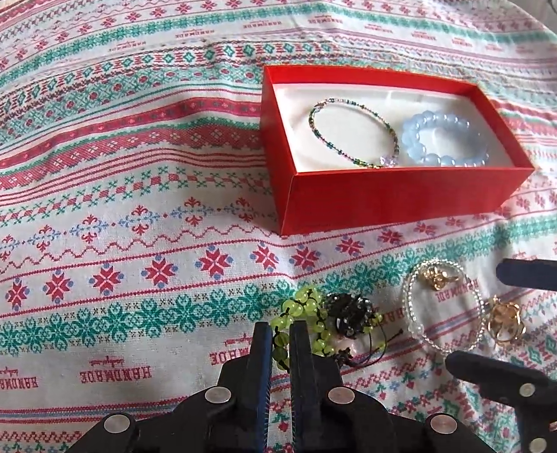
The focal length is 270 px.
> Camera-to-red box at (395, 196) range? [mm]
178
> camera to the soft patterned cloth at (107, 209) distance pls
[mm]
170
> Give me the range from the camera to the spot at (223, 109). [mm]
228
